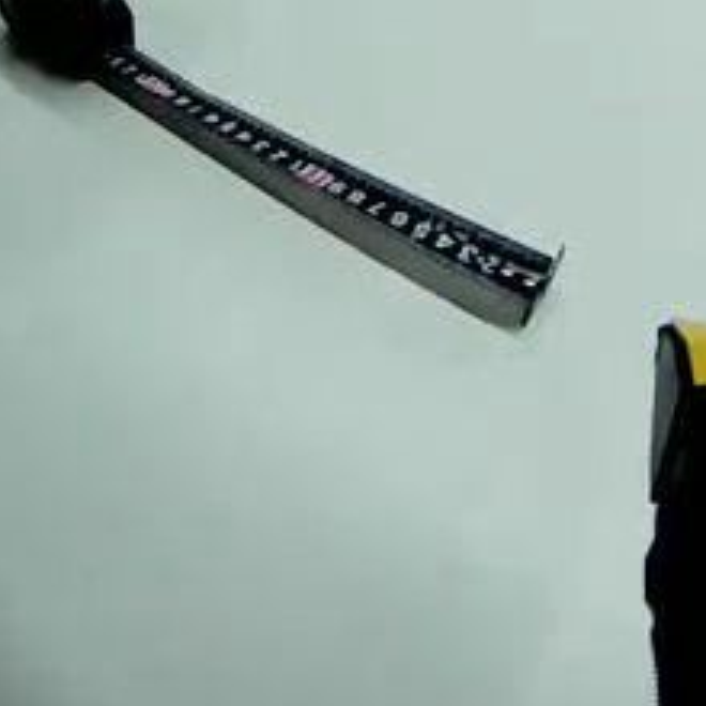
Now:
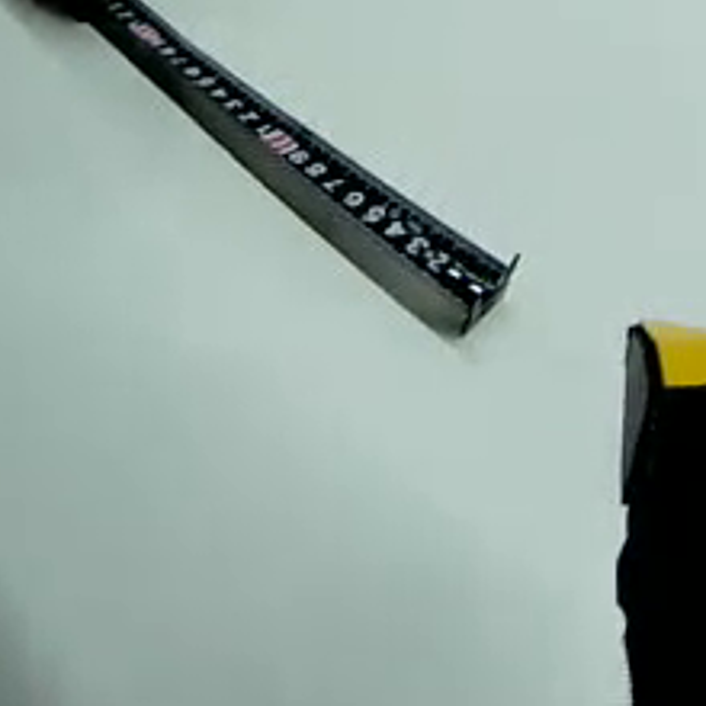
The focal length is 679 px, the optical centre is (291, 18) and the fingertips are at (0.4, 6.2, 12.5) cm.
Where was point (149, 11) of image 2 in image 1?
[152, 62]
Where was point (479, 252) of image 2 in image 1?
[526, 249]
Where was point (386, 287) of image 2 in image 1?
[443, 294]
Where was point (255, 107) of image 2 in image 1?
[282, 145]
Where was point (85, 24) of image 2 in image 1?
[87, 82]
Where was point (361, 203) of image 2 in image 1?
[406, 222]
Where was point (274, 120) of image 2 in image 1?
[304, 155]
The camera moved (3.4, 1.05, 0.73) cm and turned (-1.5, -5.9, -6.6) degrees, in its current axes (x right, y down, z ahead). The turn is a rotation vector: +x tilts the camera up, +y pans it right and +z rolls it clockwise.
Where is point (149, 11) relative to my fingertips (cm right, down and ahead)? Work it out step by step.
In image 1: (152, 62)
Lens distortion: small
With the camera's turn undone = (152, 62) rotated by (1.5, 5.9, 6.6) degrees = (221, 32)
Parallax in x = 221 - 149 = 72 px
Pixels from centre = 221 - 291 = -70 px
Depth = (focal length * move right - pixels from centre * move ahead) / parallax = (679 * 3.4 - (-70) * 0.73) / 72 = (2308.6 - (-51.1)) / 72 = 2359.7 / 72 = 32.8 cm
Right of the camera = (x - centre x) * depth / focal length = (149 - 291) * 32.8 / 679 = -6.9 cm
Down from the camera = (y - centre y) * depth / focal length = (11 - 18) * 32.8 / 679 = -0.3 cm
Offset = (right, down, depth) - fingertips = (-6.9, -0.3, 32.8) - (0.4, 6.2, 12.5) = (-7.3, -6.5, 20.3) cm
Would closing now pinch that exact spot? no
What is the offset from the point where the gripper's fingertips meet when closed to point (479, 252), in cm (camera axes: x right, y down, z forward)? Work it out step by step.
In image 1: (526, 249)
Lens distortion: large, but it has little effect on this depth
With the camera's turn undone = (526, 249) rotated by (1.5, 5.9, 6.6) degrees = (576, 268)
Parallax in x = 576 - 479 = 97 px
Pixels from centre = 576 - 291 = 285 px
Depth = (focal length * move right - pixels from centre * move ahead) / parallax = (679 * 3.4 - 285 * 0.73) / 97 = (2308.6 - 208.05) / 97 = 2100.55 / 97 = 21.7 cm
Right of the camera ~ 6.4 cm
Down from the camera ~ 8.0 cm
Offset = (right, down, depth) - fingertips = (6.4, 8.0, 21.7) - (0.4, 6.2, 12.5) = (6.0, 1.8, 9.2) cm
Would closing now pinch that exact spot? no
